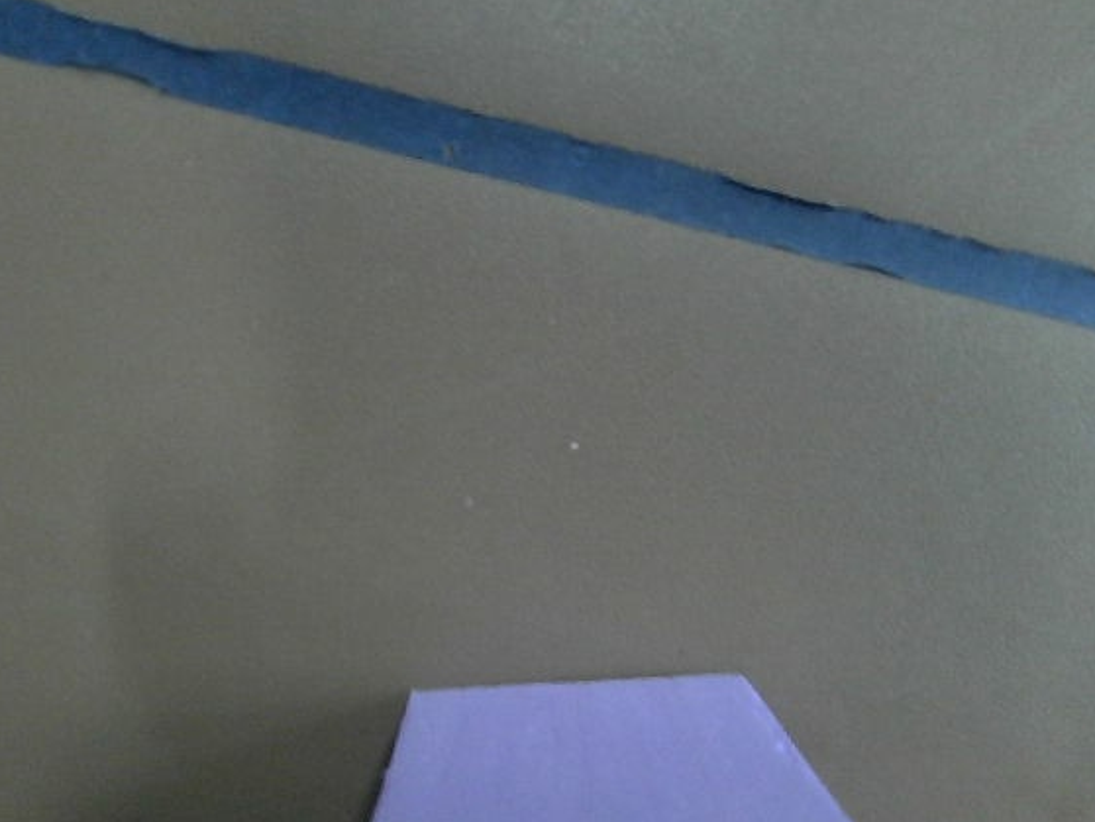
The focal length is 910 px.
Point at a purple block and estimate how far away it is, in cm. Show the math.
Pixel: (640, 797)
Edge pixels: (381, 797), (831, 797)
Apparent size = 831 - 381 = 450 px
Actual size ≈ 5.7 cm
Distance from the camera = focal length · actual size / apparent size = 910 · 5.7 / 450 = 11.5 cm
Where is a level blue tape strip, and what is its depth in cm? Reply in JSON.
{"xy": [12, 26], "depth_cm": 14.9}
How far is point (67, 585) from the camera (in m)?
0.157
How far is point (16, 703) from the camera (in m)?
0.159
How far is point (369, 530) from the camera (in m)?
0.160
